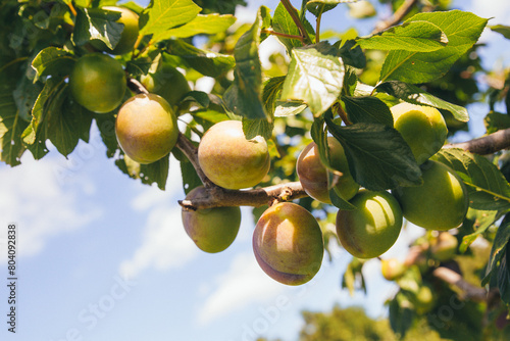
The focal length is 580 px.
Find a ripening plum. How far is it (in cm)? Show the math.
Position in the image: (289, 243)
Opposite edges: (277, 203), (299, 284)
Apparent size = √((299 − 277)² + (284 − 203)²) = 84 px
Real size ≈ 5.4 cm
Distance from the camera = focal length × real size / apparent size = 580 × 5.4 / 84 = 37.3 cm
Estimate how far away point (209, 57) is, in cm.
46.5
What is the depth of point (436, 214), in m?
0.378
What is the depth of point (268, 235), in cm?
37.9
